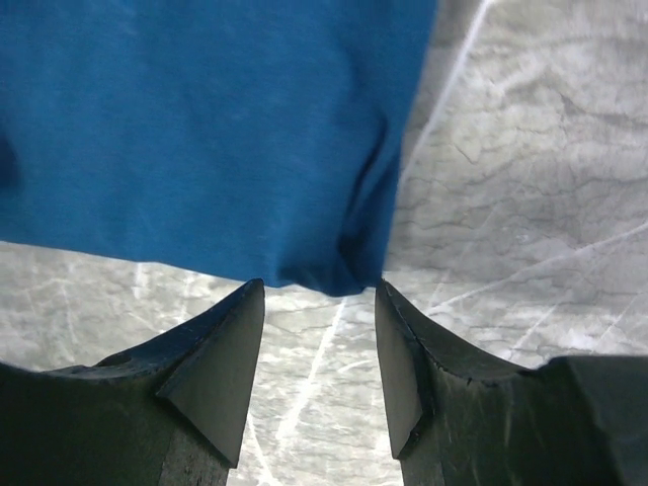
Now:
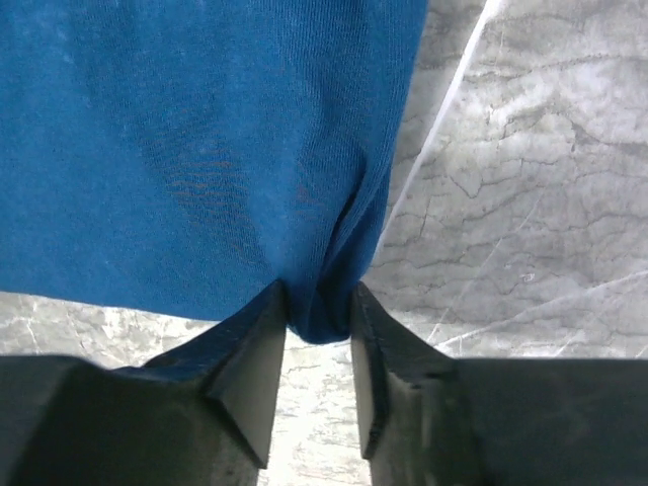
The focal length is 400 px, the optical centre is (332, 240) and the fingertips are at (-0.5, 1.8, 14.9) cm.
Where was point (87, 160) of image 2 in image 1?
[136, 124]
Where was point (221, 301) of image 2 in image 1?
[245, 258]
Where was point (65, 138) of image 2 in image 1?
[121, 105]
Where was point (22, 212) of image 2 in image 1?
[72, 170]
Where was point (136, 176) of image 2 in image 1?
[178, 139]
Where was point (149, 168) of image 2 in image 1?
[190, 131]
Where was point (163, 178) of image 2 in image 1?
[202, 141]
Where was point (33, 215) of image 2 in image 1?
[82, 173]
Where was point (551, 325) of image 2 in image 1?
[543, 285]
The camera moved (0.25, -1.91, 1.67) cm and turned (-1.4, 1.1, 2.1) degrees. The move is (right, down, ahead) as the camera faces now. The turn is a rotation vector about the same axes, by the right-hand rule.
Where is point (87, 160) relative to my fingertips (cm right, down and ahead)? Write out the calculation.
Match in image 1: (136, 124)
Lens distortion: small
Without the rotation = (136, 124) rotated by (1.4, -1.1, -2.1) degrees = (121, 120)
Disparity in y = 120 - 160 = -40 px
Pixels from centre = 120 - 240 = -120 px
Depth = (focal length · move down - pixels from centre · move ahead) / disparity = (400 · (-1.91) - (-120) · 1.67) / (-40) = (-764 - (-200.4)) / (-40) = -563.6 / (-40) = 14.1 cm
Right of the camera = (x - centre x) · depth / focal length = (87 - 332) · 14.1 / 400 = -8.6 cm
Down from the camera = (y - centre y) · depth / focal length = (160 - 240) · 14.1 / 400 = -2.8 cm
Offset = (right, down, depth) - fingertips = (-8.6, -2.8, 14.1) - (-0.5, 1.8, 14.9) = (-8.1, -4.6, -0.8) cm
If I closed now, would that point be between the fingertips? no
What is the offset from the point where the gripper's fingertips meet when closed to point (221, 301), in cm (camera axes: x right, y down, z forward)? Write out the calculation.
Match in image 1: (245, 258)
Lens distortion: small
Without the rotation = (245, 258) rotated by (1.4, -1.1, -2.1) degrees = (238, 252)
Disparity in y = 252 - 301 = -49 px
Pixels from centre = 252 - 240 = 12 px
Depth = (focal length · move down - pixels from centre · move ahead) / disparity = (400 · (-1.91) - 12 · 1.67) / (-49) = (-764 - 20.04) / (-49) = -784.04 / (-49) = 16.0 cm
Right of the camera = (x - centre x) · depth / focal length = (221 - 332) · 16.0 / 400 = -4.4 cm
Down from the camera = (y - centre y) · depth / focal length = (301 - 240) · 16.0 / 400 = 2.4 cm
Offset = (right, down, depth) - fingertips = (-4.4, 2.4, 16.0) - (-0.5, 1.8, 14.9) = (-3.9, 0.6, 1.1) cm
If I closed now, would that point be between the fingertips? maybe
